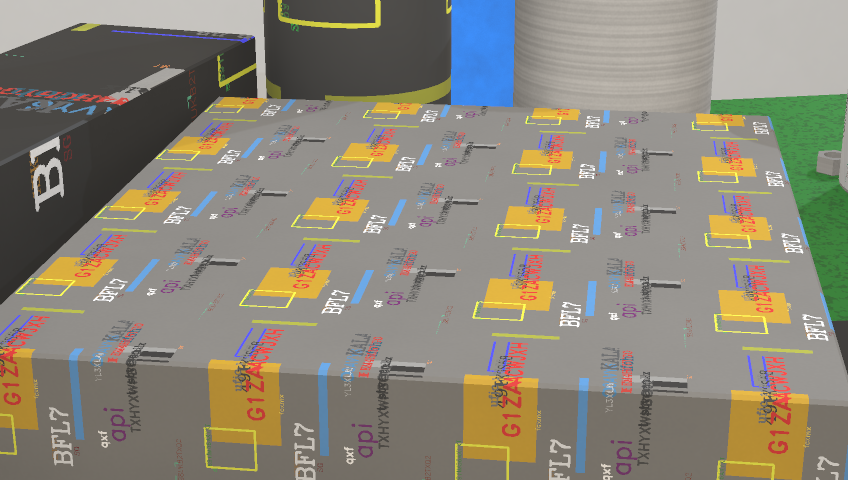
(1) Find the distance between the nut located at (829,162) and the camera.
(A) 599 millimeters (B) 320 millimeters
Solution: (A)
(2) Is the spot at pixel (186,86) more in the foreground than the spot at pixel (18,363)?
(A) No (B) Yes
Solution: (A)
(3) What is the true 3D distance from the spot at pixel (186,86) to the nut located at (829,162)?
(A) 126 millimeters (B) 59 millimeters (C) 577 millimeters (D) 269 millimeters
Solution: (D)
